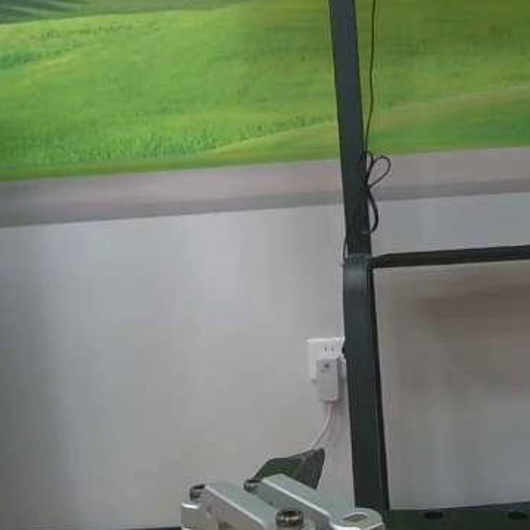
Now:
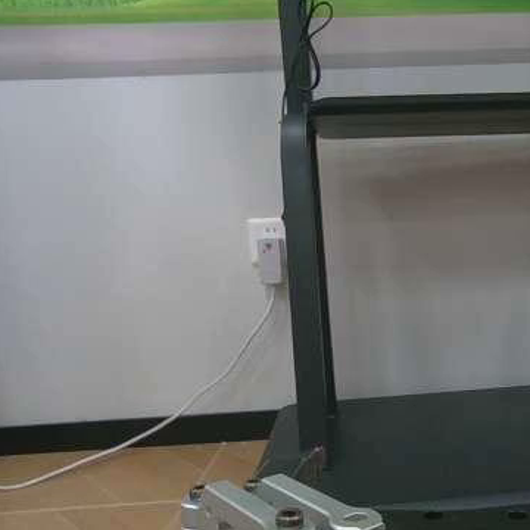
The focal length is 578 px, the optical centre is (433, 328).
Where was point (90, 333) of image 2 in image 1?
[160, 445]
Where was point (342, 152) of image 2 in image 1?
[397, 276]
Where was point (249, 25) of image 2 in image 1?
[313, 165]
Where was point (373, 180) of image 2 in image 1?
[425, 301]
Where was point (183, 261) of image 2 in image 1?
[247, 378]
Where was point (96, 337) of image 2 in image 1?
[165, 449]
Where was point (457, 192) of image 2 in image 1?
[505, 310]
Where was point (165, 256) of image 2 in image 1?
[231, 374]
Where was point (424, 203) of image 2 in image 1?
[474, 322]
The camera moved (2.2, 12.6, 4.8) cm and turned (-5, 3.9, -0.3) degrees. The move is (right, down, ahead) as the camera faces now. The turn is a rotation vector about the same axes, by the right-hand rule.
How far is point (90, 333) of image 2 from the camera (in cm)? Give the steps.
Match in image 1: (160, 445)
Lens distortion: small
Corrected for the turn = (160, 445) rotated by (5, -3.9, 0.3) degrees = (114, 395)
Shift in y = 395 - 333 = 62 px
Pixels from centre = 395 - 328 = 67 px
Depth = (focal length * move down - pixels from centre * move ahead) / shift = (578 * 12.6 - 67 * 4.8) / 62 = (7282.8 - 321.6) / 62 = 6961.2 / 62 = 112.3 cm
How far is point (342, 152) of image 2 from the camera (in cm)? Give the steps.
Match in image 1: (397, 276)
Lens distortion: small
Corrected for the turn = (397, 276) rotated by (5, -3.9, 0.3) degrees = (357, 224)
Shift in y = 224 - 152 = 72 px
Pixels from centre = 224 - 328 = -104 px
Depth = (focal length * move down - pixels from centre * move ahead) / shift = (578 * 12.6 - (-104) * 4.8) / 72 = (7282.8 - (-499.2)) / 72 = 7782 / 72 = 108.1 cm
